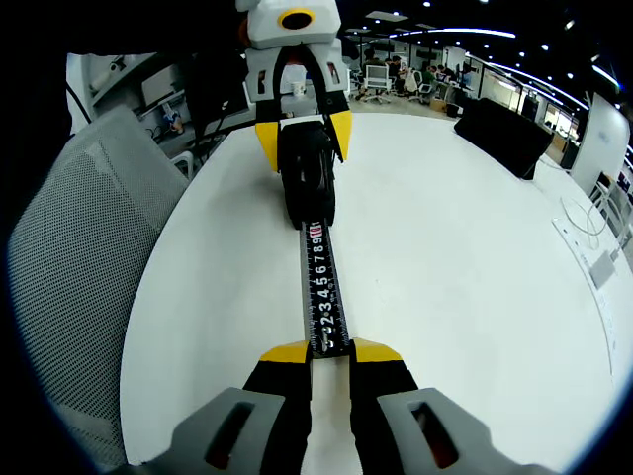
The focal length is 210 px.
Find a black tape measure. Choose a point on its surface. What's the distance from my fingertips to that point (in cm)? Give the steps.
Where the fingertips would meet: at (330, 339), depth ~ 12.5 cm
Black tape measure: at (326, 316), depth ~ 13.1 cm
Forward = object depth - fingertip depth = 13.1 - 12.5 = 0.6 cm
Right of the fingertips ~ -0.2 cm
Down from the fingertips ~ -1.5 cm
Total distance = sqrt(forward**2 + right**2 + down**2) = sqrt(0.6**2 + (-0.2)**2 + (-1.5)**2) = 1.6 cm
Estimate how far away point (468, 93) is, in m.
2.940
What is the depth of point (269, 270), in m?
0.166
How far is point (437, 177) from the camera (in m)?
0.249
